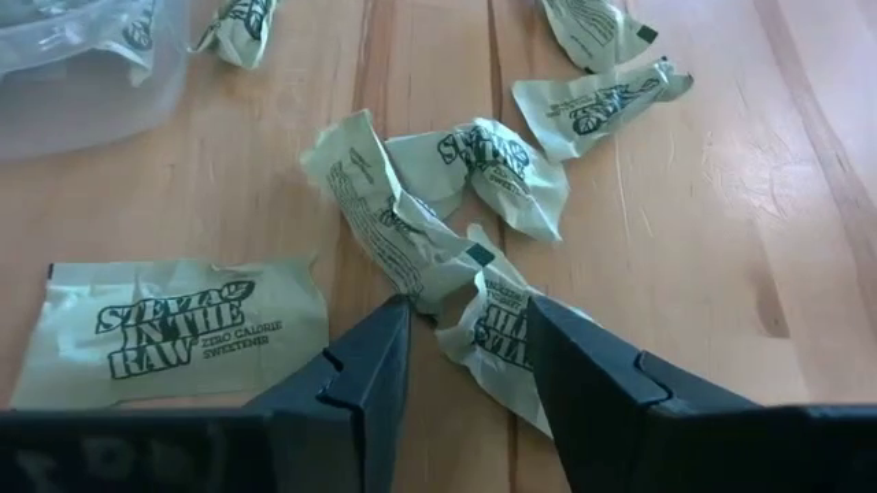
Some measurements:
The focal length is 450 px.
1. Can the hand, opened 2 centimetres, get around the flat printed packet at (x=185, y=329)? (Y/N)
N
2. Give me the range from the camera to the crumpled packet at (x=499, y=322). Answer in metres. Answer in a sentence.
The range from the camera to the crumpled packet at (x=499, y=322) is 0.109 metres.
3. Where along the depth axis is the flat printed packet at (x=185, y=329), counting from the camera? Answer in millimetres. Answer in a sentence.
From the viewpoint of this photo, the flat printed packet at (x=185, y=329) is 99 millimetres away.
